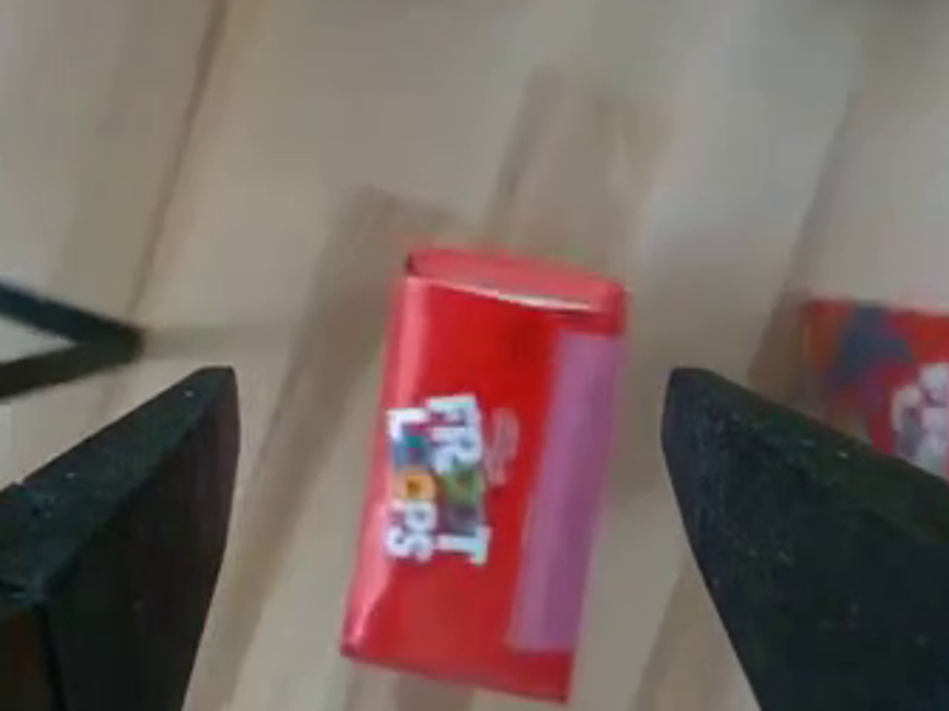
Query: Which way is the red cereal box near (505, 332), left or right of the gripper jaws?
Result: right
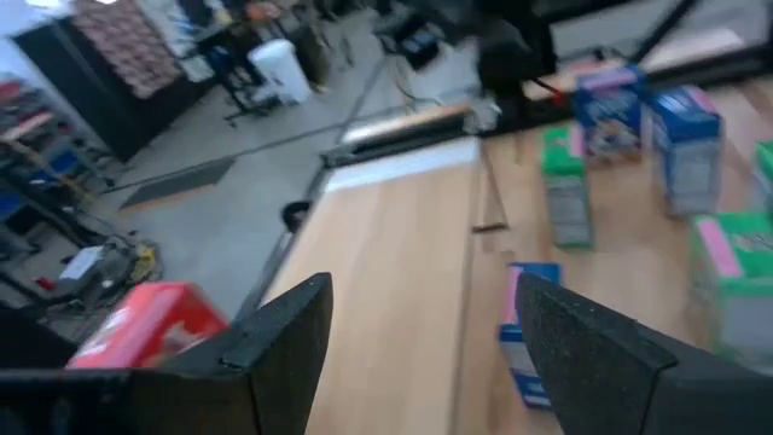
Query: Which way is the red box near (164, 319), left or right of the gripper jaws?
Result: left
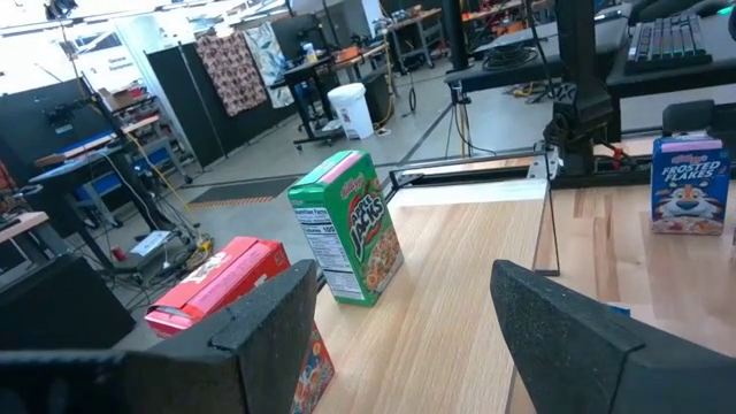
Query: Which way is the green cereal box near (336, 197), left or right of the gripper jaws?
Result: left
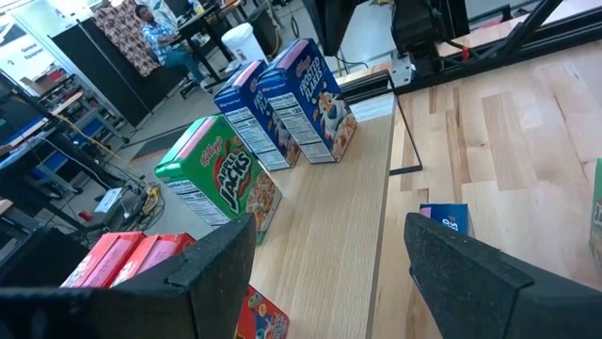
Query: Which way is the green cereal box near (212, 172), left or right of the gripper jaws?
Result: left
